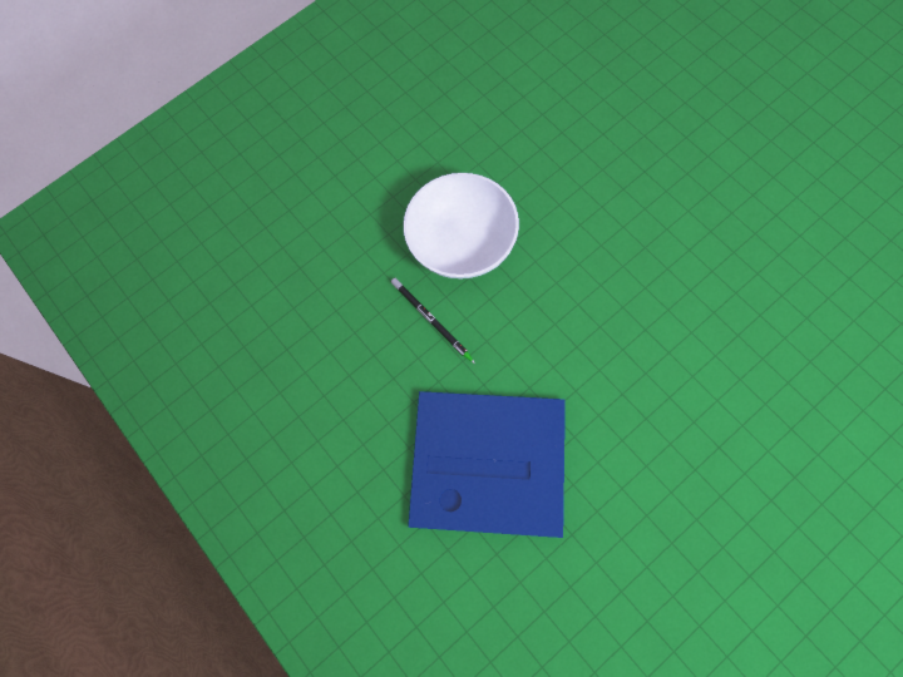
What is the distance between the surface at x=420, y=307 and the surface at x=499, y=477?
21 cm

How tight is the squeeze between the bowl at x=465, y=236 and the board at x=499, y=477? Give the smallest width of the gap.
13 cm

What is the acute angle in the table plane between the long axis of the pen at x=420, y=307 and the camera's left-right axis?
47°

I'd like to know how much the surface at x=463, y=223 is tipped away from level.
0°

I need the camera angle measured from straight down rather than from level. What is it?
17°

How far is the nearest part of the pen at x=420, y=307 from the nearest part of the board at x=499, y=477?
4 cm

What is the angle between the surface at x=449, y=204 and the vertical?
56°

